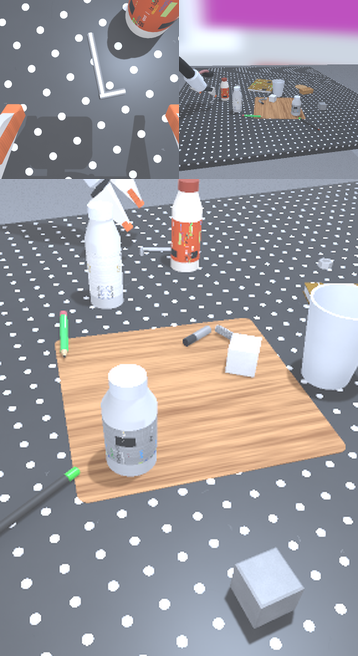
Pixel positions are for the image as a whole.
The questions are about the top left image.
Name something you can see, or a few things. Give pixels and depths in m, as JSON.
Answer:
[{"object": "hex key", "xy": [98, 71], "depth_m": 0.145}]

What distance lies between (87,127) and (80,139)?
0.013 meters

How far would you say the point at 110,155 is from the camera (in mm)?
148

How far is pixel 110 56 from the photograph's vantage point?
5.90 inches

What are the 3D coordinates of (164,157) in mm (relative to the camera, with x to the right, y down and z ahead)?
(71, 64, 144)

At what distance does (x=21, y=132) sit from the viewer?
15.5 centimetres

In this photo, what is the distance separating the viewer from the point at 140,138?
0.146 metres

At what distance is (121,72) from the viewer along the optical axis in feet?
0.488

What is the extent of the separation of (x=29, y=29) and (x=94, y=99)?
94 mm

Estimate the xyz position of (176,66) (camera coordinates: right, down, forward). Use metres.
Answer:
(0.084, -0.022, 0.145)

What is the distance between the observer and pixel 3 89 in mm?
157

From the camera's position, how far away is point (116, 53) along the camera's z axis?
5.89 inches

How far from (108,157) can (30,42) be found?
13.5cm

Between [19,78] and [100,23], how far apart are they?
0.095 metres

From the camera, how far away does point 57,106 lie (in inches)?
6.01
